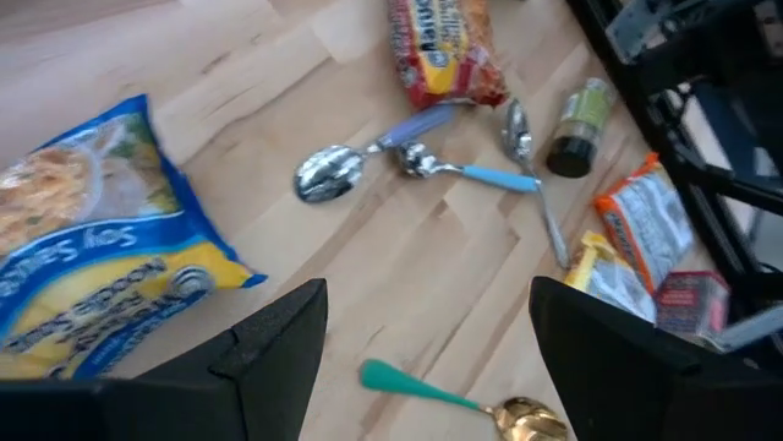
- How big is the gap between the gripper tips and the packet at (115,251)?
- Approximately 15.4 centimetres.
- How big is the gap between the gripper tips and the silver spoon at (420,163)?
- Approximately 21.8 centimetres.
